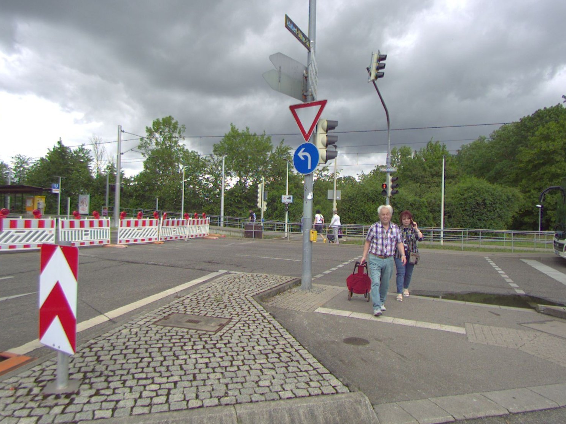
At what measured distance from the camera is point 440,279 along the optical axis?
29.6ft

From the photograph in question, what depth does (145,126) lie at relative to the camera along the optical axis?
146 feet

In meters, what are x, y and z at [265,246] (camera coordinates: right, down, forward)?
(-0.72, 1.35, 15.02)

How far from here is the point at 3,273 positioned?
7571mm

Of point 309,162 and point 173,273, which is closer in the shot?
point 309,162

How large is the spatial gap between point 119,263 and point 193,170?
32971 millimetres

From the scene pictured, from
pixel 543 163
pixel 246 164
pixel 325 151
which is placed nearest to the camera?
pixel 325 151

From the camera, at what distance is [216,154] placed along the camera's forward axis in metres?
45.3

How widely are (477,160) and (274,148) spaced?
41655mm

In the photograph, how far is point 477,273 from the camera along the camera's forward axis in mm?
9879

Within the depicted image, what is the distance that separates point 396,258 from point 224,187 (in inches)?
1407

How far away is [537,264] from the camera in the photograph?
39.6 feet

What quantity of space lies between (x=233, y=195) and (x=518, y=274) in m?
31.5

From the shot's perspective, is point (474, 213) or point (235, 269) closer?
point (235, 269)

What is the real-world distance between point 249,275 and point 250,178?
30240 mm

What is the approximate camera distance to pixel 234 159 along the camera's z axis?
1537 inches

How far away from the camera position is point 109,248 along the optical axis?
12974mm

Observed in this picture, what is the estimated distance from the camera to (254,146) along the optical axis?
38724 mm

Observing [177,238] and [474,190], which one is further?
[474,190]

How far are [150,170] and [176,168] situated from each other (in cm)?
349

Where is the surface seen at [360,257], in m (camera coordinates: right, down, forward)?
(1.20, 0.68, 5.93)

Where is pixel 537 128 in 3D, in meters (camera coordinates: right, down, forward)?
(32.94, -10.43, 50.75)

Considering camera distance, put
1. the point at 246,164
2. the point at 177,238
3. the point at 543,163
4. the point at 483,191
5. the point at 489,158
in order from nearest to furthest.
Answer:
the point at 177,238, the point at 483,191, the point at 246,164, the point at 543,163, the point at 489,158
